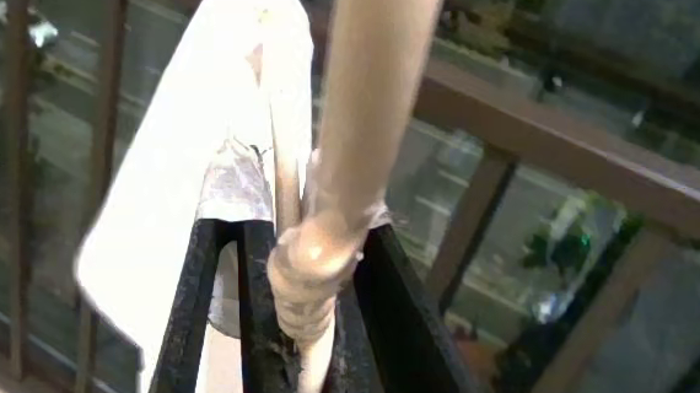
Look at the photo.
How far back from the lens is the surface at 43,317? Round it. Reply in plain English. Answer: In camera coordinates, the surface at 43,317 has a depth of 1.09 metres.
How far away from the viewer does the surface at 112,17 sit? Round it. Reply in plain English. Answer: The surface at 112,17 has a depth from the camera of 0.73 metres.
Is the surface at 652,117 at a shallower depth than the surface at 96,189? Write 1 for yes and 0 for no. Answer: 1
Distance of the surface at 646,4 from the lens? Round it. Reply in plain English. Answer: The surface at 646,4 appears at a camera distance of 0.56 metres.
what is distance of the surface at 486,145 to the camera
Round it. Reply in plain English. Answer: The distance from the camera to the surface at 486,145 is 0.63 metres.
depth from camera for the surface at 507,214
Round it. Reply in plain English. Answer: The depth of the surface at 507,214 is 0.66 metres.
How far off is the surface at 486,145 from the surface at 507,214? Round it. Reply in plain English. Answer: The vector from the surface at 507,214 to the surface at 486,145 has a length of 0.06 metres.
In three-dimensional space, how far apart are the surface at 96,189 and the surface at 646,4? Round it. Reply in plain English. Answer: Straight-line distance, the surface at 96,189 to the surface at 646,4: 0.58 metres.
